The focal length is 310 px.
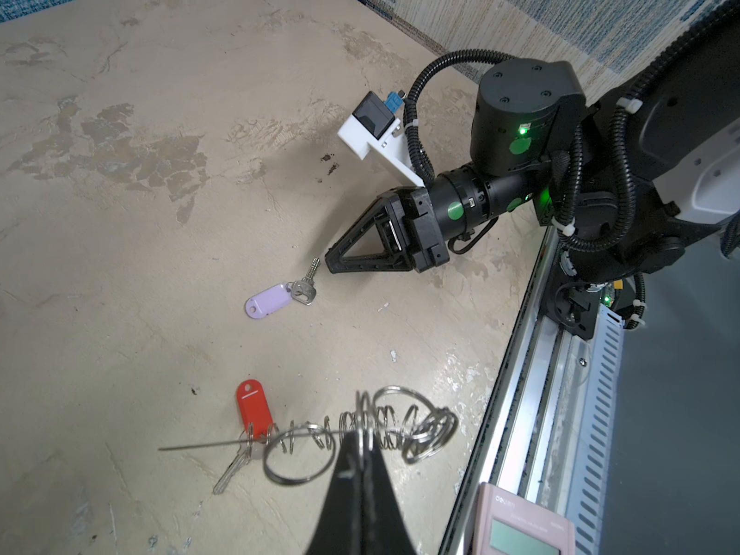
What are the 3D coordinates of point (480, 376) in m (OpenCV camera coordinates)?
(0.118, 0.100, 0.342)

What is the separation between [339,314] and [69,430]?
227 mm

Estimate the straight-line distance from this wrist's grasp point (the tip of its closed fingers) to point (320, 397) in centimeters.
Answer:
20.4

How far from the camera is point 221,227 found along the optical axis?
0.324m

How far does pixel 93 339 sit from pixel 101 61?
333 millimetres

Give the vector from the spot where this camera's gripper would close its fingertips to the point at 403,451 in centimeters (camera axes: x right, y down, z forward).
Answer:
(3.2, 10.1, 19.4)

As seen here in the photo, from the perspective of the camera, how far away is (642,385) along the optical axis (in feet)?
1.294

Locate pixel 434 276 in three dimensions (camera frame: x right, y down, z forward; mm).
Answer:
(76, -1, 376)

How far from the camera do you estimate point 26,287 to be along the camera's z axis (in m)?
0.256

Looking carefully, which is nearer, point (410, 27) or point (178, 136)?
point (178, 136)

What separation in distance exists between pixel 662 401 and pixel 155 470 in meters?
0.540

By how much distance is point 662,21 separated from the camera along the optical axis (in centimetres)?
45.0

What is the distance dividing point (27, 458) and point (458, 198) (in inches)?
14.83

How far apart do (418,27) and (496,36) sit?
151 millimetres

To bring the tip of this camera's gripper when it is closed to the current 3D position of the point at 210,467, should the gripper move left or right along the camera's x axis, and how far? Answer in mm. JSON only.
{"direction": "left", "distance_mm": 124}

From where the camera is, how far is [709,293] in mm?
499

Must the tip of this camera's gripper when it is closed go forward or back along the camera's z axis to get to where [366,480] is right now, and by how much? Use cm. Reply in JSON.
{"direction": "back", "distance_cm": 2.2}

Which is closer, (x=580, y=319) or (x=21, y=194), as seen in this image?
(x=21, y=194)

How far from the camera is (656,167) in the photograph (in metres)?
0.236

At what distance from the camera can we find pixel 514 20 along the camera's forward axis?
20.71 inches

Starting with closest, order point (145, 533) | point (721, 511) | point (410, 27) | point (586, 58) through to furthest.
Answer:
point (145, 533) → point (721, 511) → point (586, 58) → point (410, 27)

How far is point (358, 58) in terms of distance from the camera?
50.6 centimetres

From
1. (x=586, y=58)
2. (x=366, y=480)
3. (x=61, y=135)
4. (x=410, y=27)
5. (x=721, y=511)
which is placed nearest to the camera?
(x=366, y=480)

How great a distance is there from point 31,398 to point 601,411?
53.7cm

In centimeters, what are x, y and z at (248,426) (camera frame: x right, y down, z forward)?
(-10.3, 11.8, 26.3)

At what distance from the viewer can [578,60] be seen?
0.525m

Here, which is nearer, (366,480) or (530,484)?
(366,480)
